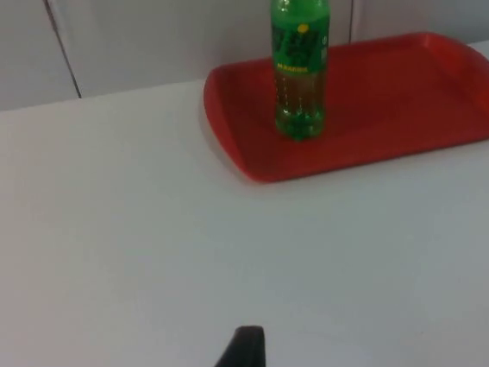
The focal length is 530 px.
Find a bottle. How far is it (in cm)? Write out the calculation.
Location: (299, 21)
Opposite edges: (274, 70), (325, 70)
Size in pixels = 325 - 274 = 51 px
Real size ~ 5.7 cm
Depth = focal length * real size / size in pixels = 530 * 5.7 / 51 = 59.2 cm
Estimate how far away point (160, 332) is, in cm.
47.3
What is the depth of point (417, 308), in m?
0.48
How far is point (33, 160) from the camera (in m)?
0.64
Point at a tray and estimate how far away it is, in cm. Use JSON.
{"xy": [409, 94], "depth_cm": 71.5}
